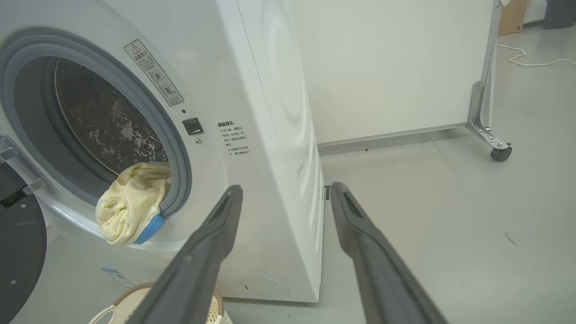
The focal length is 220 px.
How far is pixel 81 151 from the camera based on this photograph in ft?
1.464

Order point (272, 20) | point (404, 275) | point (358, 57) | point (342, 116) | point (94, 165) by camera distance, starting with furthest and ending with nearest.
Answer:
point (342, 116) > point (358, 57) > point (94, 165) > point (272, 20) > point (404, 275)

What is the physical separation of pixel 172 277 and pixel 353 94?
85.1cm

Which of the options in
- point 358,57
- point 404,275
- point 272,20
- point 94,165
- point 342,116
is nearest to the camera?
point 404,275

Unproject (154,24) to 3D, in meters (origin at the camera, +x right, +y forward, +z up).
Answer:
(-0.129, 0.213, 0.133)

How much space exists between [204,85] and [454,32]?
82.6 centimetres

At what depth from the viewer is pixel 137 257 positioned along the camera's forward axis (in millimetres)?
490

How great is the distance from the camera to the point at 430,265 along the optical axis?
507 millimetres

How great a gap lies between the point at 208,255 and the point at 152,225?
1.306 feet

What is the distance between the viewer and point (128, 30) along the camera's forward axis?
0.235m

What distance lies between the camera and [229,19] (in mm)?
211

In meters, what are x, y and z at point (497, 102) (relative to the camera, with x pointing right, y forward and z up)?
(0.978, 1.008, 0.270)

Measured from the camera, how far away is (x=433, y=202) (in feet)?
2.139

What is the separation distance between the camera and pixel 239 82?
0.770ft

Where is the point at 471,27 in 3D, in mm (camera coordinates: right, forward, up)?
(577, 672, 416)

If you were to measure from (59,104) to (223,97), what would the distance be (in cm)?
39.3

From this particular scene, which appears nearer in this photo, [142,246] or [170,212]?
[170,212]

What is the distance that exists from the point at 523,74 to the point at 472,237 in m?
1.282

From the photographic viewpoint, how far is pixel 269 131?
28.6 centimetres

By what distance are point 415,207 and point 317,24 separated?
643mm

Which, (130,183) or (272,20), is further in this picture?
(130,183)

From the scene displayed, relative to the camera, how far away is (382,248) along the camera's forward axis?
0.075m

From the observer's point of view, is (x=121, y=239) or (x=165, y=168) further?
(x=165, y=168)
